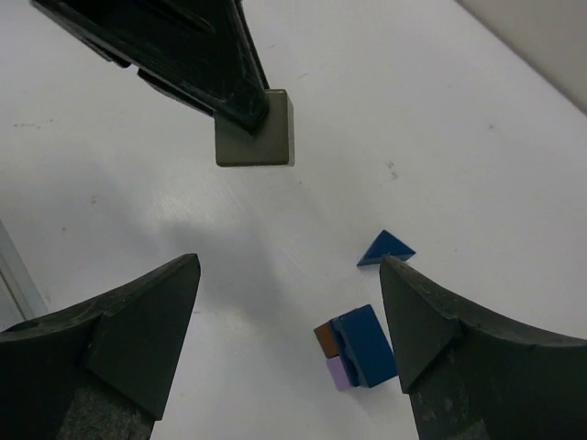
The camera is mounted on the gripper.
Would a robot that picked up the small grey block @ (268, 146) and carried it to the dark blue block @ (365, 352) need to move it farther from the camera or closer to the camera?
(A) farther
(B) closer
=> (A) farther
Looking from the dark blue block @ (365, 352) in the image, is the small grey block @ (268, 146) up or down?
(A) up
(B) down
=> (A) up
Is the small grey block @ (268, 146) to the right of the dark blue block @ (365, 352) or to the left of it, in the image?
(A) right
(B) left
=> (B) left
